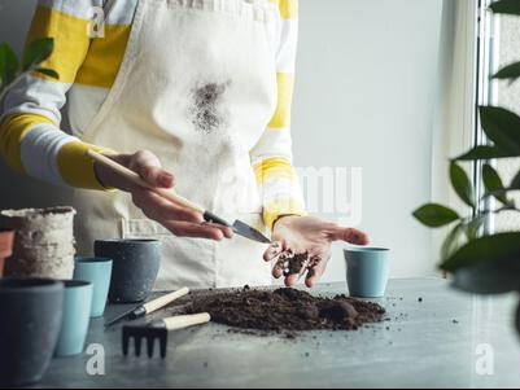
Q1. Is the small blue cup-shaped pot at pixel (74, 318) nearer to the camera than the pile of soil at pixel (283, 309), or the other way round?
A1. small blue cup-shaped pot

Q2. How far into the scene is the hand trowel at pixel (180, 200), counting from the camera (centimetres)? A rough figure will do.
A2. 130

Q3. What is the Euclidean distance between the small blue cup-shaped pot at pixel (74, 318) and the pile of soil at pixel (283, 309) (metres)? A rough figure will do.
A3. 0.27

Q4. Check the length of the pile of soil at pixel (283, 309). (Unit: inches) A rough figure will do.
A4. 9

